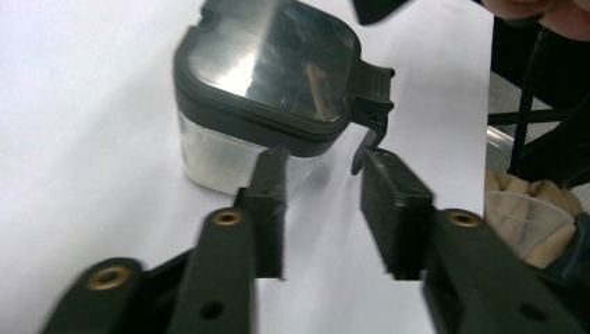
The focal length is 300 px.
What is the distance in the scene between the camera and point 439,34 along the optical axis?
0.32 metres

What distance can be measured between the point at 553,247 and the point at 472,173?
0.280ft

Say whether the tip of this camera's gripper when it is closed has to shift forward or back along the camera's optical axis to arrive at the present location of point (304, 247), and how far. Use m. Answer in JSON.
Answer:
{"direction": "forward", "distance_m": 0.071}

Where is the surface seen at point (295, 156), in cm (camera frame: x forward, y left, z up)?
(12.8, 0.0, 0.4)

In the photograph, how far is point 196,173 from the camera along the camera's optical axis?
16.7cm

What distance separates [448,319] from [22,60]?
10.23 inches

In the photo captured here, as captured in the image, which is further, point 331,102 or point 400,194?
point 331,102

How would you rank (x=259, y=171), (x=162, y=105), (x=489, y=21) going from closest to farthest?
(x=259, y=171) → (x=162, y=105) → (x=489, y=21)

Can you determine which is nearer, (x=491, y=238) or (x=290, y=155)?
(x=491, y=238)

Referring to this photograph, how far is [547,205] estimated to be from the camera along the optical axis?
24.2 cm

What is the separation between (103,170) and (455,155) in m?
0.26

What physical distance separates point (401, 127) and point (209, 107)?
183mm

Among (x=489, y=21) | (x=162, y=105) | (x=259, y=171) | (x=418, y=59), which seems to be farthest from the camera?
(x=489, y=21)

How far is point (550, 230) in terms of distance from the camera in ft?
0.80

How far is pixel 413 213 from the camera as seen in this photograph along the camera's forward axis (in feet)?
0.25

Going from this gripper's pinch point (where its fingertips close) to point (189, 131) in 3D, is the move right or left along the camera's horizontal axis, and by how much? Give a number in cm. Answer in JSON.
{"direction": "left", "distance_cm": 5.5}

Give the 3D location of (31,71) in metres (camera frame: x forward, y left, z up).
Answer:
(0.187, 0.165, 0.060)

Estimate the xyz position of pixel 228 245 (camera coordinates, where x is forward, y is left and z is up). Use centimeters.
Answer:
(6.4, 1.4, -1.7)

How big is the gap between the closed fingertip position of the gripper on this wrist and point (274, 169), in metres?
0.03

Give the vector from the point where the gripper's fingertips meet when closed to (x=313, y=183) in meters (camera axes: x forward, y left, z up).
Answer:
(0.092, -0.003, -0.003)

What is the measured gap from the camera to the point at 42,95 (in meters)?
0.18

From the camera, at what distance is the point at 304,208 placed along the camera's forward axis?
19.6cm

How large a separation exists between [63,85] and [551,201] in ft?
1.43

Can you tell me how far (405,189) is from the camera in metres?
0.08

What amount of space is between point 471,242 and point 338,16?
281 millimetres

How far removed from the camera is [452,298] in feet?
0.22

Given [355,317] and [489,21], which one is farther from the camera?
[489,21]
